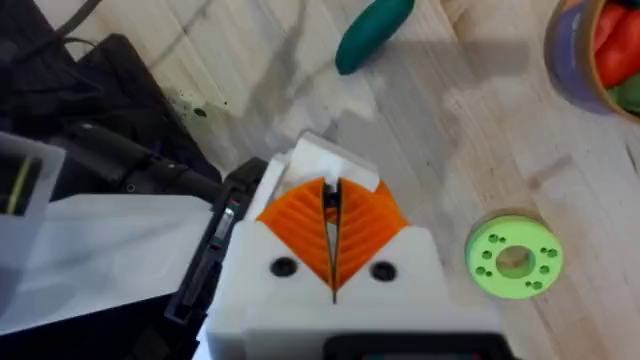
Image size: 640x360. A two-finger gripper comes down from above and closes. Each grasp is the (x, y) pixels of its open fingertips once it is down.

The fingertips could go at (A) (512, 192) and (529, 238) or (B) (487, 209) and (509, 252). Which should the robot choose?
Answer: B

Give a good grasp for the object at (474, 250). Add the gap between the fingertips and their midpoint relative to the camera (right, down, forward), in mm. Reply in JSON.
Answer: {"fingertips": [[489, 302], [515, 250]], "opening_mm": 67, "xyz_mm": [190, 110, 391]}

